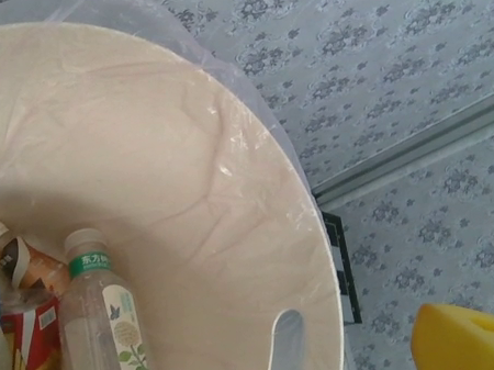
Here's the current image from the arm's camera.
in the picture, is the white cap near column 81, row 236 down or up relative to the bin near column 53, row 126?
down
So in this frame, is the bin near column 53, row 126 off to the right or the left of the gripper?
left
Going from the bin near column 53, row 126 to the green-edged label near column 91, row 260, what are the camera-frame left/right, up/down and forward/back distances? Use centimetres. A rough figure will do.
1 cm right, 11 cm down and 7 cm forward
Quick check: is the hand left or right of the white cap near column 81, row 236 in the frame?
right
